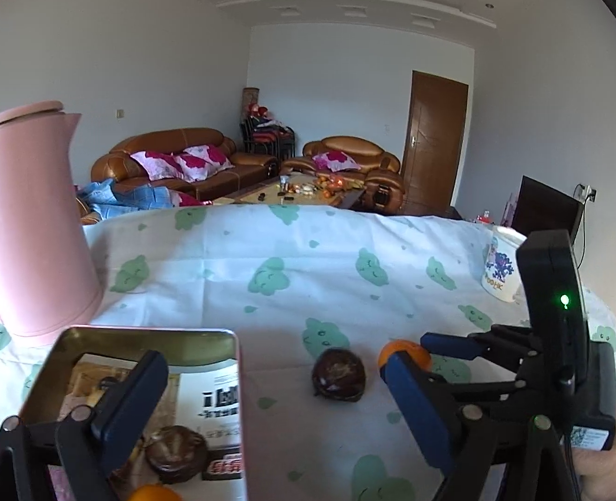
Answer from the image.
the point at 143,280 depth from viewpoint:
0.30 metres
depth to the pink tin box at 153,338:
0.18 metres
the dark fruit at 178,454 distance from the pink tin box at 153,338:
0.09 metres
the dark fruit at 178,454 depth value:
0.12 metres
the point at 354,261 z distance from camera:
0.40 metres
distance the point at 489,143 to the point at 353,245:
3.60 metres
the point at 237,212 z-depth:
0.38 metres
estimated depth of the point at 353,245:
0.41 metres
